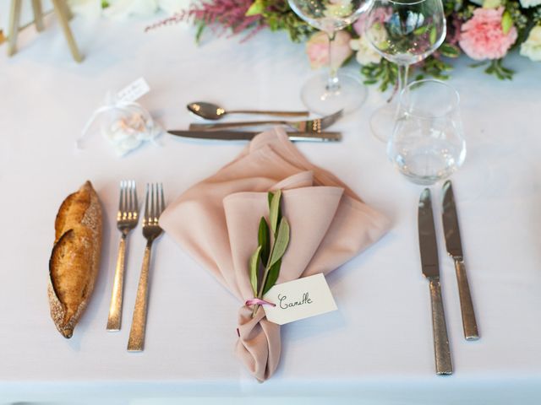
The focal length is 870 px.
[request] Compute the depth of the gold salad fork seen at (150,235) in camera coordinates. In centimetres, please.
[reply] About 95.2 centimetres
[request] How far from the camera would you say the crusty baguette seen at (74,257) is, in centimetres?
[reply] About 90.8 centimetres
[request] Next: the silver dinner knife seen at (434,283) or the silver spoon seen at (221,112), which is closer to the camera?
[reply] The silver dinner knife
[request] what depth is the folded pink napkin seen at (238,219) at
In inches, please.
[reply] About 35.8 inches
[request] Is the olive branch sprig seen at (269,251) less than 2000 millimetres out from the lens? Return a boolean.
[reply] True
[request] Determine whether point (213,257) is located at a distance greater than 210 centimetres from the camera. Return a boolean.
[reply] False
